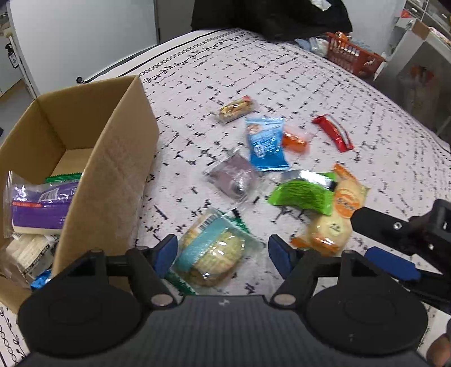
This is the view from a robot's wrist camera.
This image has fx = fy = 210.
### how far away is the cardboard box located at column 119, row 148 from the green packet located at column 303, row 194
152 mm

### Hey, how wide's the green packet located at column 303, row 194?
25 mm

